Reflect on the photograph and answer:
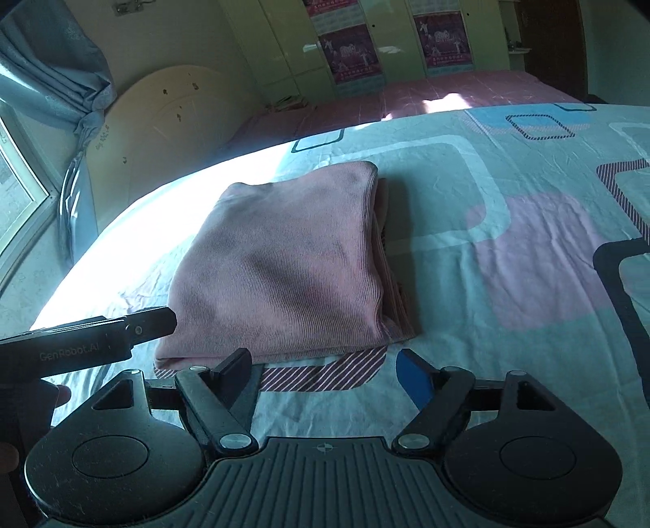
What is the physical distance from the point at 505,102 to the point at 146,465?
1471 mm

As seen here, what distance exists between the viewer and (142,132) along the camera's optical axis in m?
1.02

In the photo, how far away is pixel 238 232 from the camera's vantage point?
323 millimetres

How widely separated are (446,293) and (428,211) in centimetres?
11.7

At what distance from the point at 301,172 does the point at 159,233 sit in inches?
11.65

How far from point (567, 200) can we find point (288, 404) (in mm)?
358

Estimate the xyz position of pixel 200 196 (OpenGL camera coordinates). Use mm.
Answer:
(-255, 171, -568)

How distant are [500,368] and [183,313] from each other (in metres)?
0.28

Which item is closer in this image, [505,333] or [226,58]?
[505,333]

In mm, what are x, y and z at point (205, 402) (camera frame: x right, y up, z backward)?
(-32, -33, -72)

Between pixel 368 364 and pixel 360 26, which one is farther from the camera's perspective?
pixel 360 26

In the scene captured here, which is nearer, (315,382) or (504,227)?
(315,382)

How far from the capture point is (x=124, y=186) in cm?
95.3

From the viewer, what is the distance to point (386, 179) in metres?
0.38

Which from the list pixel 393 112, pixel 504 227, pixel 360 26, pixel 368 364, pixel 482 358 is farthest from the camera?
pixel 360 26

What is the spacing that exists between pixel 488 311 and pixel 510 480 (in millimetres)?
200

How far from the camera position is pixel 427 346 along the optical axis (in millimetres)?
215

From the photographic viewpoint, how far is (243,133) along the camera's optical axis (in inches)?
66.55

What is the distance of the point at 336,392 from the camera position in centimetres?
21.4

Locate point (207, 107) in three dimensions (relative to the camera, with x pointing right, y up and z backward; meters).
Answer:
(-0.681, 1.005, -1.454)

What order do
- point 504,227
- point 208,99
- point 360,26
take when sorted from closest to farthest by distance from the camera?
point 504,227, point 208,99, point 360,26

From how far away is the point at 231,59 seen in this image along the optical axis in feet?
5.79

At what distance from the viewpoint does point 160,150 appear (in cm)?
113.7
